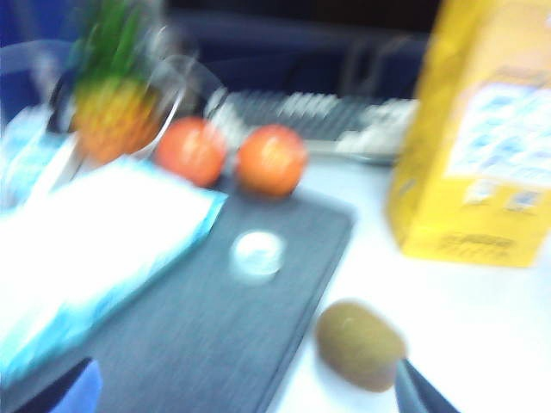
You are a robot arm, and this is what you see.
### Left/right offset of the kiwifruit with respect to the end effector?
right: 6.0 centimetres

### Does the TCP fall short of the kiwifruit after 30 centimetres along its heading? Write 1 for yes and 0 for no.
0

